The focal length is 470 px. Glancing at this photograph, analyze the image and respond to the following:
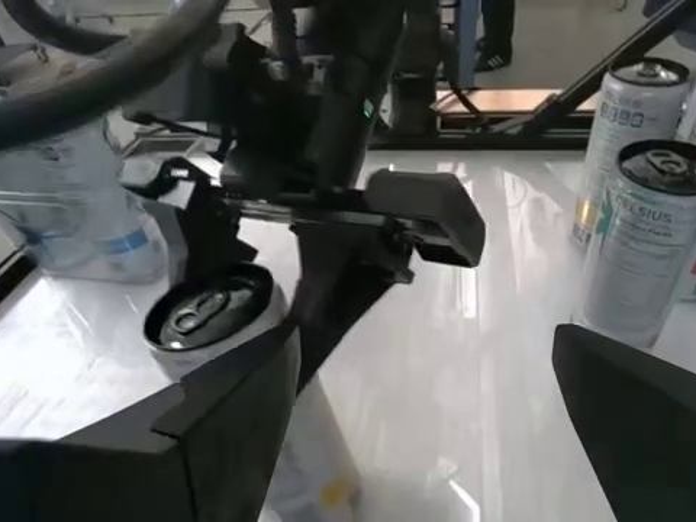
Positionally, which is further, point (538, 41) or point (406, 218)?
point (538, 41)

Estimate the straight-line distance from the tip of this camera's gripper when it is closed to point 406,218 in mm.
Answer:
57

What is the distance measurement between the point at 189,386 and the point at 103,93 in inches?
2.24

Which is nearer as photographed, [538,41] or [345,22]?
[345,22]

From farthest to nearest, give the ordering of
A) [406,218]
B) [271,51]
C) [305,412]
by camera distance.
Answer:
[305,412] → [271,51] → [406,218]

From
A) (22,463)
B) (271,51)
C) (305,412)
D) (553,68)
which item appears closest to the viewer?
(22,463)

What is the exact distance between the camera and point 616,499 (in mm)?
79

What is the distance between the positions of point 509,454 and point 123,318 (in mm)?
340

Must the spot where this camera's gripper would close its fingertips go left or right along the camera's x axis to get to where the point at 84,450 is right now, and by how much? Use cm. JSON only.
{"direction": "left", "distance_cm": 4.4}

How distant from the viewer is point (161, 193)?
8.89 inches

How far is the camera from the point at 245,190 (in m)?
0.20

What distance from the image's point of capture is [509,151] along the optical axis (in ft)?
1.84

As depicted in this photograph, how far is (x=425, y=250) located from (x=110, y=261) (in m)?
0.37

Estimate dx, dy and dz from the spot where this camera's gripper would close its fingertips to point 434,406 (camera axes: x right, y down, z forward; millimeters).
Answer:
(40, 82, 215)

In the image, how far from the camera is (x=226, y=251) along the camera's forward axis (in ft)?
0.79

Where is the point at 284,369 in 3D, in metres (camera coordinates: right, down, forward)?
(-0.012, 0.021, 0.094)

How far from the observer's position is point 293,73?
18.0 centimetres

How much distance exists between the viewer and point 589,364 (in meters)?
0.09

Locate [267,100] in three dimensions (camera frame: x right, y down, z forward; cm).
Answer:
(-2.8, -5.7, 17.2)

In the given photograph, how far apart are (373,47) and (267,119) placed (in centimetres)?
5.0

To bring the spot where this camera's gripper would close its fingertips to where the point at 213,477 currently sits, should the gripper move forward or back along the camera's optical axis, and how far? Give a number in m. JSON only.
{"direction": "back", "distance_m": 0.041}

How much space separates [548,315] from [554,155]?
0.847ft

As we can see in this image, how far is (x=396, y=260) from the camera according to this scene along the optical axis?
0.18 metres

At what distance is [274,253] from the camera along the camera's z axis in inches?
18.67

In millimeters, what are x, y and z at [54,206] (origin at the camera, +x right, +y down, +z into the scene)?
(-245, -46, 417)

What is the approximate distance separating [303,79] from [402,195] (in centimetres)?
6.4

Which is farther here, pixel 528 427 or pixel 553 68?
pixel 553 68
